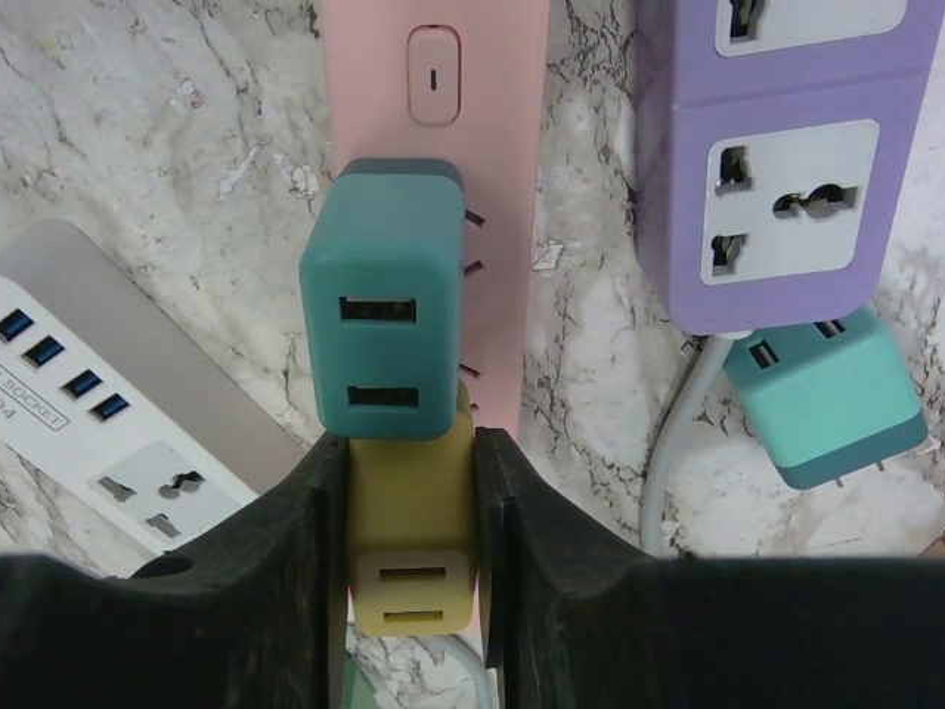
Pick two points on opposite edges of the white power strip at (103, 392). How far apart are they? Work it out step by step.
Real size ≈ 5.6 cm
Edge pixels: (34, 464), (172, 323)
Size in the image = sqrt((172 - 34)^2 + (464 - 323)^2) = 197 px
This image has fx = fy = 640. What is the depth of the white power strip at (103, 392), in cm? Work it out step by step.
Depth = focal length * real size / size in the image = 640 * 5.6 / 197 = 18.2 cm
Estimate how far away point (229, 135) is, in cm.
16.1
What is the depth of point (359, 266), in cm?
10.0
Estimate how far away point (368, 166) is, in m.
0.13
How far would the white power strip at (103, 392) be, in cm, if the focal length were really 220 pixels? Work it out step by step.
Depth = focal length * real size / size in the image = 220 * 5.6 / 197 = 6.3 cm
